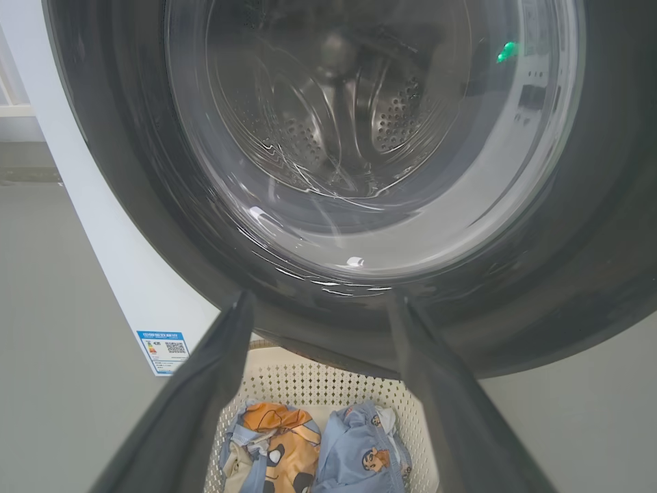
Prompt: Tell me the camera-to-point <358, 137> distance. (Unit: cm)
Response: 39.0 centimetres

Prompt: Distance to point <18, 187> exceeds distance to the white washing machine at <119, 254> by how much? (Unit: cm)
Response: 67.6 centimetres

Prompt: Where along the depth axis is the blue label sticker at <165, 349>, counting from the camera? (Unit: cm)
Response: 51.8 centimetres

